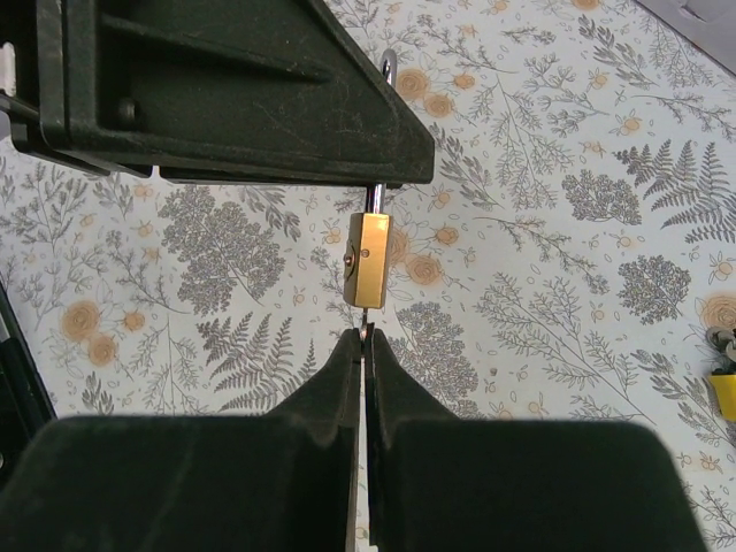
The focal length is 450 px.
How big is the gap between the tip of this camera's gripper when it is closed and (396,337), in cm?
24.5

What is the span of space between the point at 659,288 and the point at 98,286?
1.687 feet

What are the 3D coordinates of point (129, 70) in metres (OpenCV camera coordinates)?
(-0.050, -0.044, 0.093)

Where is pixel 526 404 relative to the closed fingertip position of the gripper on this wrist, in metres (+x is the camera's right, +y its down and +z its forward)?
(0.129, 0.080, 0.214)

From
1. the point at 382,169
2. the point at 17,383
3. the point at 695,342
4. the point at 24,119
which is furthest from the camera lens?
the point at 17,383

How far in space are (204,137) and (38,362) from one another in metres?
0.438

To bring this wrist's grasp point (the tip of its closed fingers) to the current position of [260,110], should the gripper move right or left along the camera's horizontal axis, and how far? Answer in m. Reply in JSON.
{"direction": "left", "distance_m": 0.023}

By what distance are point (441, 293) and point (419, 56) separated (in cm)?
26.2

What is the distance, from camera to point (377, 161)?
0.373ft

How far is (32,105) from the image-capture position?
8.5cm

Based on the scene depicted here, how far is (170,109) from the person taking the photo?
3.85 inches

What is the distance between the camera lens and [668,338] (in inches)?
14.37

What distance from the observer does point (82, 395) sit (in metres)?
0.408

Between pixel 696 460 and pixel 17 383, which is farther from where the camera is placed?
pixel 17 383

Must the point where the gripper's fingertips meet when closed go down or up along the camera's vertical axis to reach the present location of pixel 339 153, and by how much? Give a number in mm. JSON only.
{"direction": "up", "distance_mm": 50}

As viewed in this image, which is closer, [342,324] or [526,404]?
[526,404]

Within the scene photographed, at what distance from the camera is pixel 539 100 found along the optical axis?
445 millimetres

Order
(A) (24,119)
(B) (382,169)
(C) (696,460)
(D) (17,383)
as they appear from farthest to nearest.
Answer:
(D) (17,383), (C) (696,460), (B) (382,169), (A) (24,119)

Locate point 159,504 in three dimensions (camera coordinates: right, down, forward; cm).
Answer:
(-1.4, 1.5, 3.0)

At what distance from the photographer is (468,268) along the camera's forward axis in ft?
1.320

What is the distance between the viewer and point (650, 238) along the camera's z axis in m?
0.391

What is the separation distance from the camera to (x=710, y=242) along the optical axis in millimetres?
384

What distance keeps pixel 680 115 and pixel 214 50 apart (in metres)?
0.476

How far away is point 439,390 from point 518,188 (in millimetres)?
200

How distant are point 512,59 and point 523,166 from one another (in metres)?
0.127

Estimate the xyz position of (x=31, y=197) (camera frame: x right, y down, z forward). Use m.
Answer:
(-0.363, -0.090, 0.482)

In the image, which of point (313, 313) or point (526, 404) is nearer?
point (526, 404)
